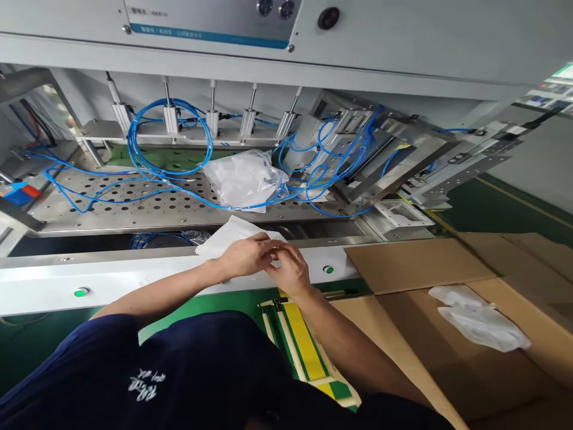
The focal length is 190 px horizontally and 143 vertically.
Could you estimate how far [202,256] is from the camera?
0.433 metres

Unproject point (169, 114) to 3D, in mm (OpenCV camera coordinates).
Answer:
(-378, -452, 537)

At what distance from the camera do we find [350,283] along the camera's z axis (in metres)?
1.495

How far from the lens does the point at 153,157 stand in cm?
68.0

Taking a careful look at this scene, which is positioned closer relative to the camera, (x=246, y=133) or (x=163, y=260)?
(x=163, y=260)

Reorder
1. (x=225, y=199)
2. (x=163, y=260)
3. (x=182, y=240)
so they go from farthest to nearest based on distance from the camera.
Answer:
(x=182, y=240) > (x=225, y=199) > (x=163, y=260)

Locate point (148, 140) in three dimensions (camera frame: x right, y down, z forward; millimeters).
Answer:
(-718, -538, 830)

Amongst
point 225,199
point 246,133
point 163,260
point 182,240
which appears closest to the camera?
point 163,260

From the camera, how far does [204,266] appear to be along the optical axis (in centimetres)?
31.9

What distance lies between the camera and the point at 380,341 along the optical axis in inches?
23.13

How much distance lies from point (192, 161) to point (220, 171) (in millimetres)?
212

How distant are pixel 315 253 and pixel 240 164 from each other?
1.600 feet

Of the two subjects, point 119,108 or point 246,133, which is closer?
point 119,108

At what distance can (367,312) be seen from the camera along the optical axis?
624 mm

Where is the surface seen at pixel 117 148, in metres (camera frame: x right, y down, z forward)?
(-0.697, -0.380, 0.615)

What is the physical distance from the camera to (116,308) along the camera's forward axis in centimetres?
22.7

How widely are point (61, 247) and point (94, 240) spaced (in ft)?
0.507

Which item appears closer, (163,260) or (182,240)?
(163,260)

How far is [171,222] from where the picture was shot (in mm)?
506

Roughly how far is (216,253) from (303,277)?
0.648 feet

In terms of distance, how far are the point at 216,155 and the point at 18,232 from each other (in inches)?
35.49

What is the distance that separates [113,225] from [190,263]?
0.964ft

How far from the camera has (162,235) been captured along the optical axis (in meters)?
0.802
